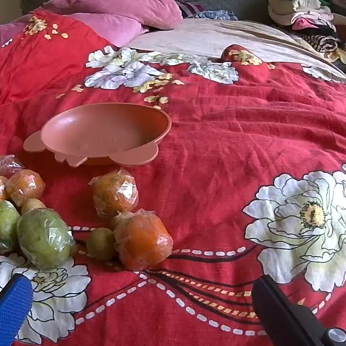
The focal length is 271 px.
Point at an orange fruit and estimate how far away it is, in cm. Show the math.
Position in the image: (144, 239)
Edges: (127, 218), (156, 266)
Size in pixels = √((156 − 127)² + (266 − 218)²) = 56 px
Real size ≈ 4.0 cm
Distance = focal length × real size ÷ size in pixels = 271 × 4.0 ÷ 56 = 19.4 cm
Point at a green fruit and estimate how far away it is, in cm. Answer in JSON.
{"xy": [45, 237], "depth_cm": 20.0}
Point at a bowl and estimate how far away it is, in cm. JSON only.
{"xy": [102, 132], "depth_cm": 33.5}
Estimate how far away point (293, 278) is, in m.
0.166
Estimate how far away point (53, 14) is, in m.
0.537
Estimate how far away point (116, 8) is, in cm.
83.8
